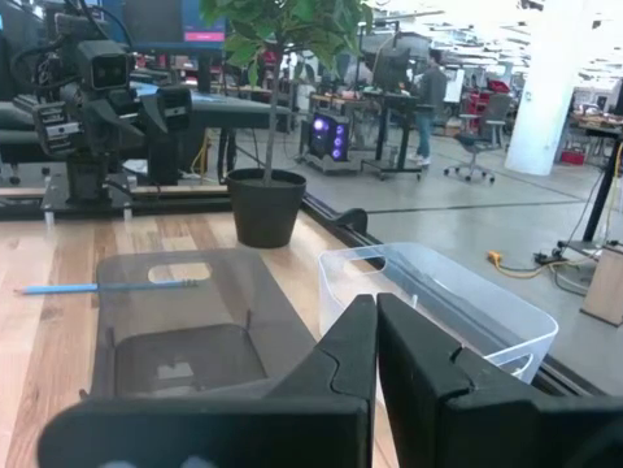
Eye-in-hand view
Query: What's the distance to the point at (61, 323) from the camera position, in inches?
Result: 16 in
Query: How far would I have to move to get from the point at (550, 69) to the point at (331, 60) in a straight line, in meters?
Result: 5.04 m
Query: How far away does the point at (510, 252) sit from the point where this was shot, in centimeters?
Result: 317 cm
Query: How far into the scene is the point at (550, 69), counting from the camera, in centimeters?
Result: 455 cm
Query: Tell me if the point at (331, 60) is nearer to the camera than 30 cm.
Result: nope
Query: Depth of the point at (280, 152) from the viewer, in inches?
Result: 210 in
